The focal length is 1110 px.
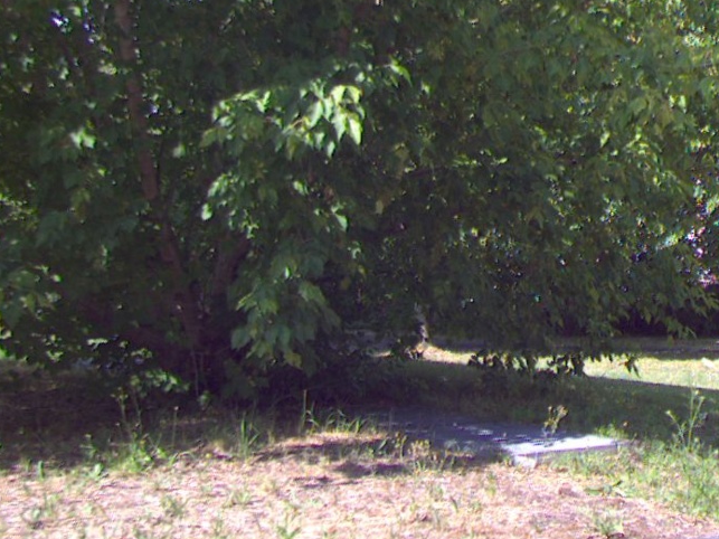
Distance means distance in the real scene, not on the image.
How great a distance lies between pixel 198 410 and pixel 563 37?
3.11 meters

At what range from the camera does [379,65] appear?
457 cm

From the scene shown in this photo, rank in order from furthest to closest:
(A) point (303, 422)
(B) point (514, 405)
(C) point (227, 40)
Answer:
(B) point (514, 405), (A) point (303, 422), (C) point (227, 40)

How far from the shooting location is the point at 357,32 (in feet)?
15.2

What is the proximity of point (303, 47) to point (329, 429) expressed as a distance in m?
1.91

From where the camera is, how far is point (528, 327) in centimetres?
635

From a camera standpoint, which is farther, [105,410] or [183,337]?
[105,410]

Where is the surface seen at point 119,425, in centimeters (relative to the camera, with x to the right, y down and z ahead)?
(-119, 76, 569)

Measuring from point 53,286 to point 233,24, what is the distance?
1475 millimetres

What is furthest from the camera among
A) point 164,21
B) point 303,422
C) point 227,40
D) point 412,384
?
point 412,384

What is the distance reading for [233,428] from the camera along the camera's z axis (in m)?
5.52

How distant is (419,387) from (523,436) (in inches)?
73.7

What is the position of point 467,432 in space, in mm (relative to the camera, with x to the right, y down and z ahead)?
(533, 757, 5321)

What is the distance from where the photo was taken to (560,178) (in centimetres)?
644

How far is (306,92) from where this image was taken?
14.5 ft

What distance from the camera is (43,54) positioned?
20.5ft

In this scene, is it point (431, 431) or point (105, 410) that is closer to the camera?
point (431, 431)

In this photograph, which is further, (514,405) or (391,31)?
(514,405)

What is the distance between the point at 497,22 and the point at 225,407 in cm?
297

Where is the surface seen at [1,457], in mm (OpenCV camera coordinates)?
(-1438, 735, 4631)

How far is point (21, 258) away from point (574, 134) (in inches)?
111

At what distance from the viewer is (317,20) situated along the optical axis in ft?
15.8

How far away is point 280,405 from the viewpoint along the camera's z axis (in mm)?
6780
